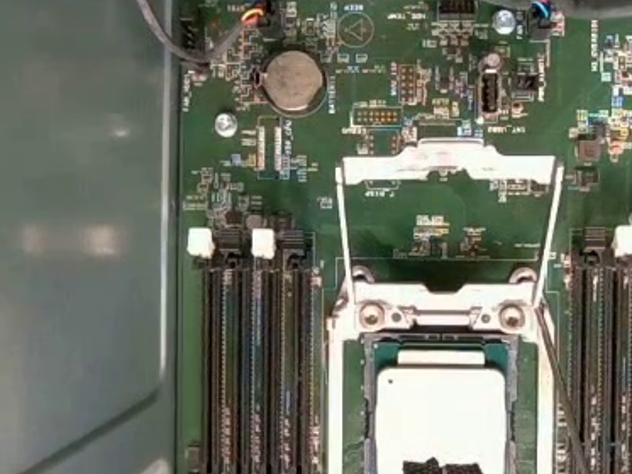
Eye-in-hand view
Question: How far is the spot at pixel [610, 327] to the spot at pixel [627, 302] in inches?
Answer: From the spot at pixel [610, 327] to the spot at pixel [627, 302] it is 0.4 in.

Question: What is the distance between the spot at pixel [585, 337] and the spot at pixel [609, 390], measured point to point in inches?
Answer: The estimated distance from the spot at pixel [609, 390] to the spot at pixel [585, 337] is 0.8 in.

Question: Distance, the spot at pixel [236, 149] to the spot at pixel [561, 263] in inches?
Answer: The actual distance between the spot at pixel [236, 149] and the spot at pixel [561, 263] is close to 4.6 in.

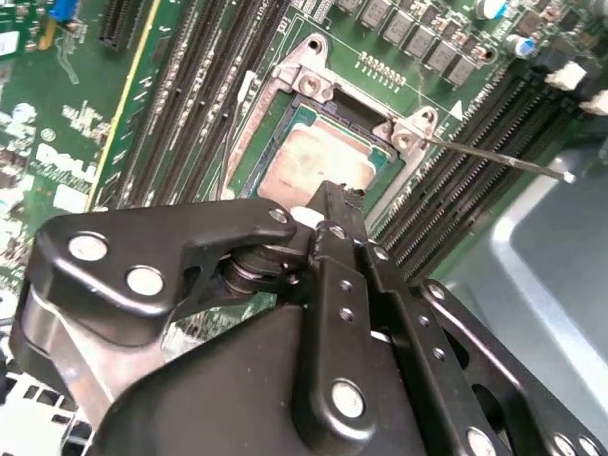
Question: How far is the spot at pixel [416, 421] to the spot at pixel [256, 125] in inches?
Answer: From the spot at pixel [416, 421] to the spot at pixel [256, 125] it is 5.1 in.

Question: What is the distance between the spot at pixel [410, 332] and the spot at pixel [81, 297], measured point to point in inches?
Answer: The estimated distance from the spot at pixel [81, 297] to the spot at pixel [410, 332] is 2.6 in.

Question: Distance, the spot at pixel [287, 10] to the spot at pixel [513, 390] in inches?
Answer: The actual distance between the spot at pixel [287, 10] and the spot at pixel [513, 390] is close to 5.6 in.

